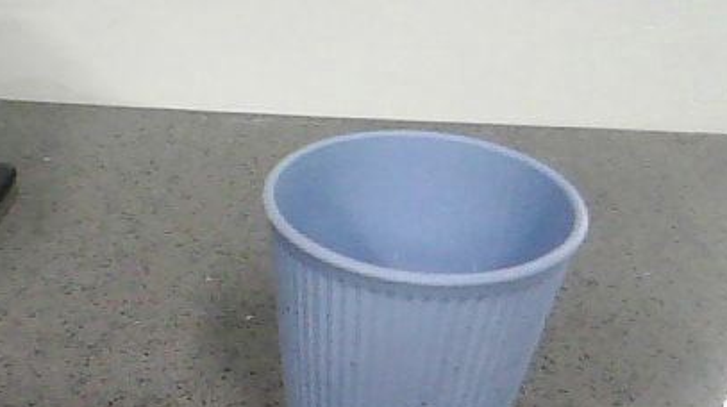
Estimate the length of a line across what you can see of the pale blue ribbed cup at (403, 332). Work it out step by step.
Real size ~ 7.1 cm
Endpoints: (275, 277), (521, 383)
Apparent size = sqrt((521 - 275)**2 + (383 - 277)**2) = 268 px
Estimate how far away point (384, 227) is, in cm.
26.6
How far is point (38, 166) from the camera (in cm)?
47.0
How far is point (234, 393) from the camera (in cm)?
32.5
